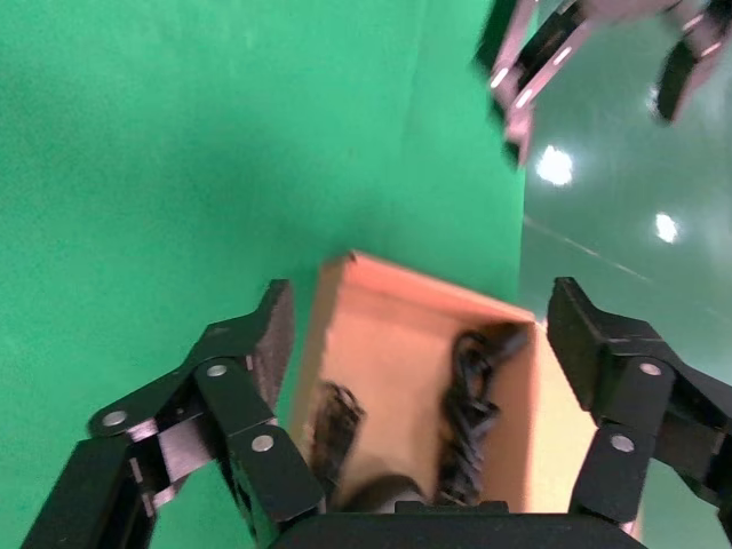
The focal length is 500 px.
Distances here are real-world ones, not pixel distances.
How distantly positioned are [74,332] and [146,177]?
0.112m

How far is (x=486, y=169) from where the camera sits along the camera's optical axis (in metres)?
0.515

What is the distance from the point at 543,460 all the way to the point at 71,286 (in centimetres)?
37.8

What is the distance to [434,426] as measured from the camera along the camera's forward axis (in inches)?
15.87

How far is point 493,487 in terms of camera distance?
0.400 metres

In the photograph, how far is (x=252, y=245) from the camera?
0.373 m

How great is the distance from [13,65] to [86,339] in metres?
0.180

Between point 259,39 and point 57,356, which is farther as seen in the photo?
point 259,39

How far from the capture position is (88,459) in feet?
0.292

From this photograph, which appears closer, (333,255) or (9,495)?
(9,495)

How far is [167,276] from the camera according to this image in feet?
1.117

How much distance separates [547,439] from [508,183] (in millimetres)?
262

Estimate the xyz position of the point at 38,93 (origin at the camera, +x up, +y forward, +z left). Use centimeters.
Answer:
(11.6, 32.9, 20.9)

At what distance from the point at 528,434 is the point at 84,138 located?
388 millimetres

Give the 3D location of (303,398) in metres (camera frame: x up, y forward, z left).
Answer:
(-0.088, 0.355, 0.044)

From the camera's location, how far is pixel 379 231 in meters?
0.430

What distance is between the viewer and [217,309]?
1.150ft

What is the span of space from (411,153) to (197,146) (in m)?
0.193

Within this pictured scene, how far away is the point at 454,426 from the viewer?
0.409 metres

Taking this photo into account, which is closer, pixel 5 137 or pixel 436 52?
pixel 5 137

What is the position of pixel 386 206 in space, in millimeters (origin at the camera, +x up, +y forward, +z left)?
(60, 440, -18)
